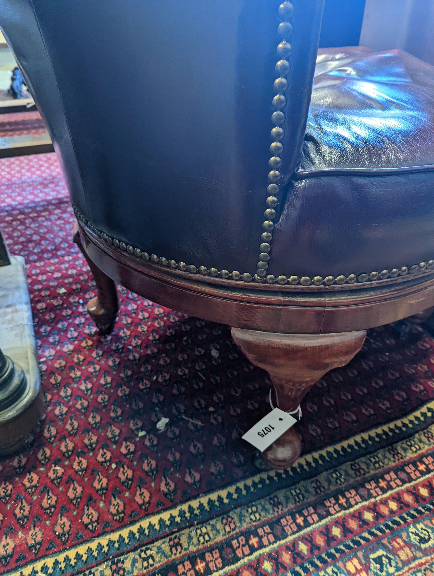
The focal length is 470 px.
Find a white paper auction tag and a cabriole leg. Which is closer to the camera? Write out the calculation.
White paper auction tag: pixel (269, 429), depth ≈ 64.2 cm
Cabriole leg: pixel (104, 291), depth ≈ 77.8 cm
Depths: 64.2 < 77.8
Closer to the camera: white paper auction tag
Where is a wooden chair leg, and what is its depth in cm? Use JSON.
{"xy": [294, 374], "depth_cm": 54.0}
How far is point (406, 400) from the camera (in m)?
0.735
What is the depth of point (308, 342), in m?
0.519
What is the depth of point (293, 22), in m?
0.385
